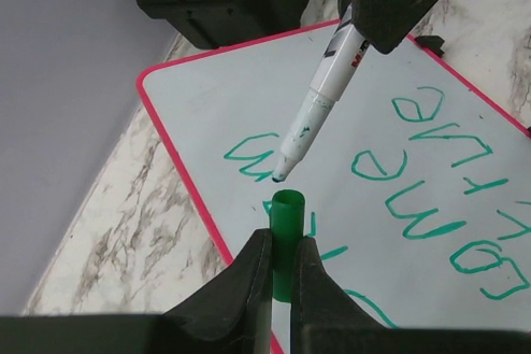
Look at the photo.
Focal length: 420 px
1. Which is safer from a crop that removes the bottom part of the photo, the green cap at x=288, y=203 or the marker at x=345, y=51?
the marker
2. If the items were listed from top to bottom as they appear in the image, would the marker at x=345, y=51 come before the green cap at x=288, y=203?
yes
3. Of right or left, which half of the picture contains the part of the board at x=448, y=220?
right
